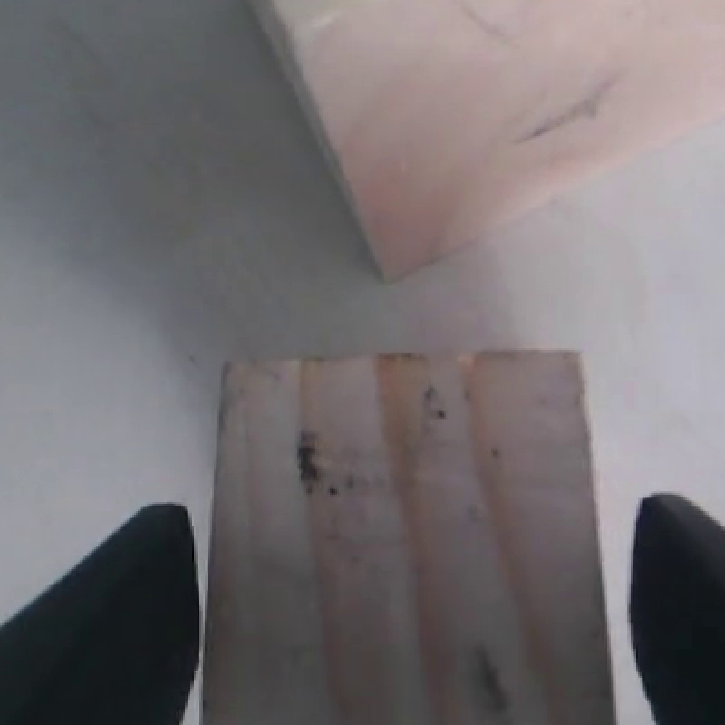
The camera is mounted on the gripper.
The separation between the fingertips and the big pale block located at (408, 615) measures 1.1 cm.
